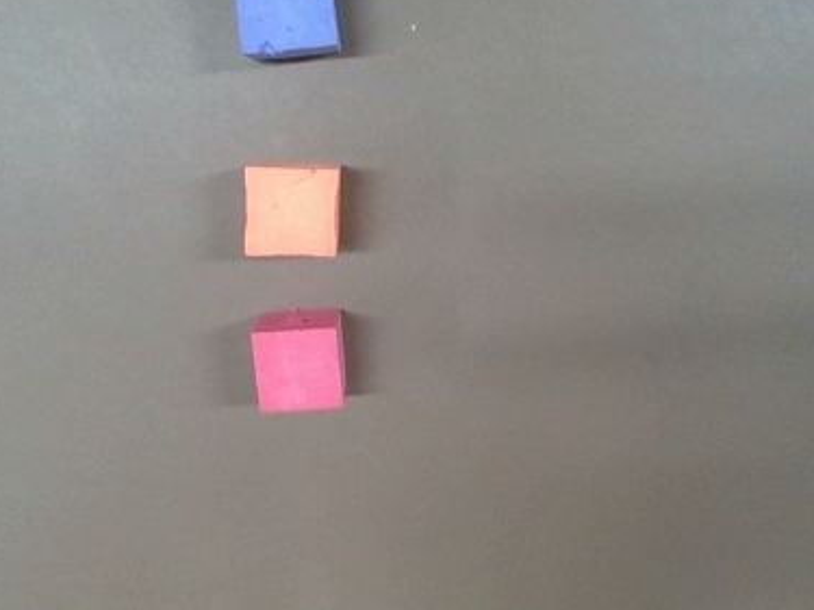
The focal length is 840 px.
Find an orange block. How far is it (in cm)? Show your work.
Pixel: (294, 200)
Endpoints: (246, 210), (337, 210)
Apparent size = 337 - 246 = 91 px
True size ≈ 6.1 cm
Depth = focal length · true size / apparent size = 840 · 6.1 / 91 = 56.3 cm
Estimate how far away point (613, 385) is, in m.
0.656
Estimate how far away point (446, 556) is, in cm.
69.7
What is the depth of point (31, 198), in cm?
61.7
